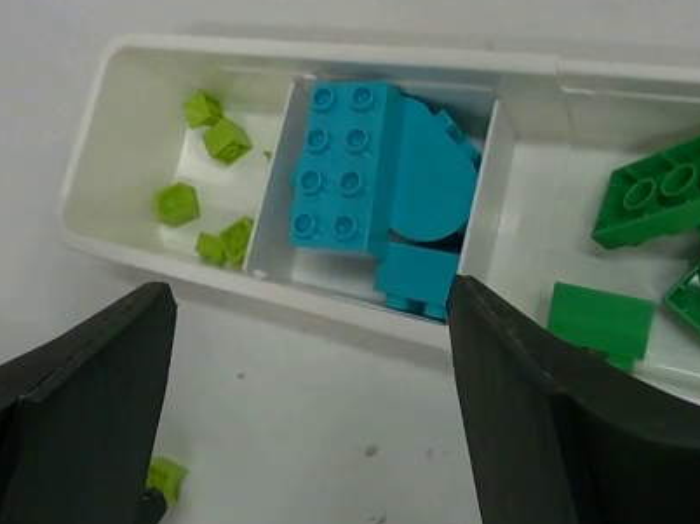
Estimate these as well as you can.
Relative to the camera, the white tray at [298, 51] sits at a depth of 0.26 m.
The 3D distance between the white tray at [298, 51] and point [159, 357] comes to 0.16 m.
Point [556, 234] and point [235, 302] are 0.15 m apart.
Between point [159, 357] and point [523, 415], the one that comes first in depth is point [523, 415].
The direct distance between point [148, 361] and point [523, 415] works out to 0.07 m.
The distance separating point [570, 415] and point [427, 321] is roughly 0.15 m.
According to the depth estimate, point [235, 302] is 0.32 m from the camera.
